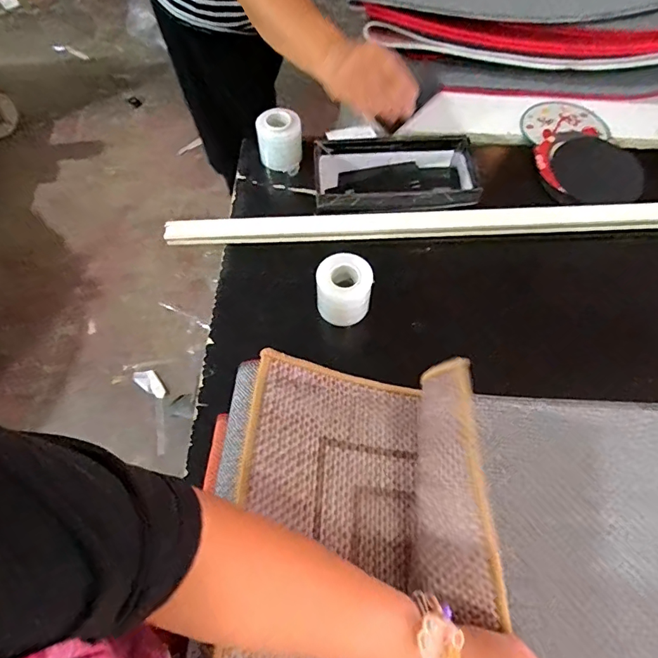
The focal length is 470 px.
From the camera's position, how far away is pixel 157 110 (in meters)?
1.93

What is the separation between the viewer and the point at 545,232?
0.62 m

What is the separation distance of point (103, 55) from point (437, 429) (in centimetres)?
253.7

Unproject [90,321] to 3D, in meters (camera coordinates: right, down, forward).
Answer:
(-0.730, -0.022, 1.426)

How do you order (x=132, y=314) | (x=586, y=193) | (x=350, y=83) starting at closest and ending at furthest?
(x=350, y=83), (x=586, y=193), (x=132, y=314)

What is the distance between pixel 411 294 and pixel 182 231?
1.026 ft

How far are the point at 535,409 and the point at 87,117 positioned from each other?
2045 mm

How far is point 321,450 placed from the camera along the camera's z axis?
42.5cm

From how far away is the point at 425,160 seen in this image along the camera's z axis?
0.67 m

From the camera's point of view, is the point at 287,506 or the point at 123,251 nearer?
the point at 287,506

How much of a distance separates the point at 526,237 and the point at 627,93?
39.3 centimetres

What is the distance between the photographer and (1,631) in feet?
0.58

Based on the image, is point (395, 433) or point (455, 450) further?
point (395, 433)

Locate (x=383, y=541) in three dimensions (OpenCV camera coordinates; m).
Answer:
(0.048, 0.190, 0.416)

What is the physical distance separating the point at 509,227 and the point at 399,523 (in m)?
0.41

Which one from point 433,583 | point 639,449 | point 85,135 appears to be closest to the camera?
point 433,583

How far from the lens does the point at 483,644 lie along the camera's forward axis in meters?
0.32

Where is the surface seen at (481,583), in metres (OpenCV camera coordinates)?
(0.117, 0.196, 0.357)

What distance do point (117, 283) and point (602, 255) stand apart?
136.6 cm

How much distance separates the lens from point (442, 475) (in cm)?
37.9

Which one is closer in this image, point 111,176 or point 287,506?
point 287,506

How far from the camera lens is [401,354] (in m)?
0.64

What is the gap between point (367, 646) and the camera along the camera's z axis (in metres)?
0.30
